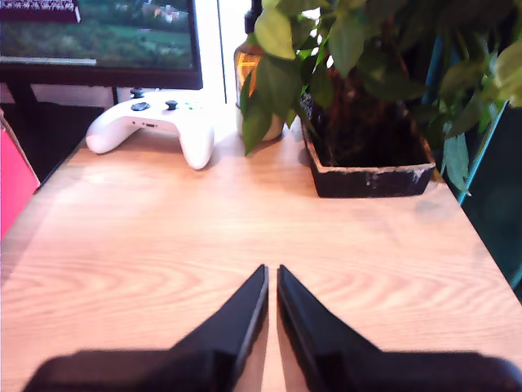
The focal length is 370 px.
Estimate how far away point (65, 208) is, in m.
0.387
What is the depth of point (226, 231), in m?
0.362
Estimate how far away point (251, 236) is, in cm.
35.7
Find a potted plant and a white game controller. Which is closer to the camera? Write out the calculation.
Potted plant: pixel (347, 67), depth ≈ 28.3 cm
White game controller: pixel (149, 112), depth ≈ 44.5 cm
Compare the depths: 28.3 < 44.5
Closer to the camera: potted plant
